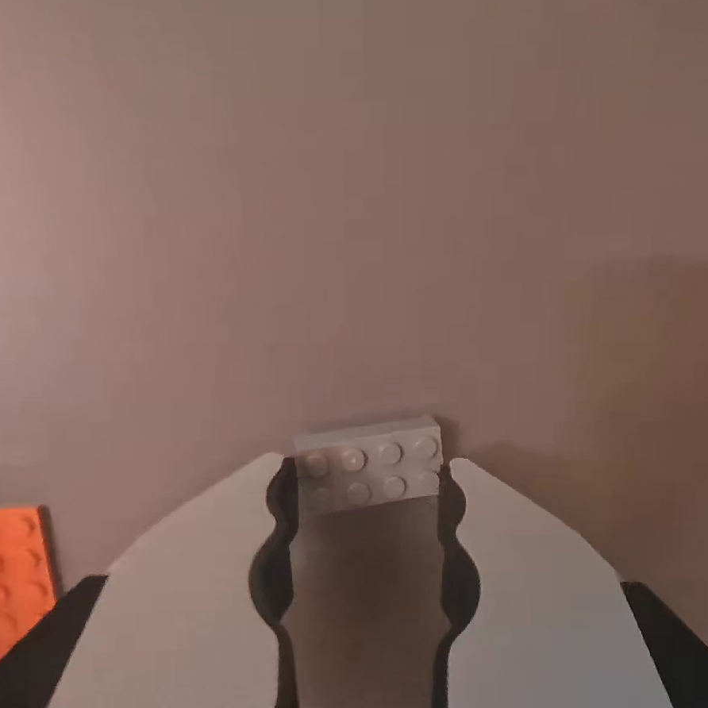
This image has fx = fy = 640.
In this image, the depth of the pale table at [354, 121] is roughly 15.0 centimeters.
The small grey studded brick at [369, 475] sits 14.5 centimeters from the camera.
From the lens, point [13, 403] is about 14.5 centimeters away.
The vector from point [13, 403] to the small grey studded brick at [369, 475] has a length of 8.0 centimeters.
The picture puts point [659, 454] at a depth of 16.2 centimeters.
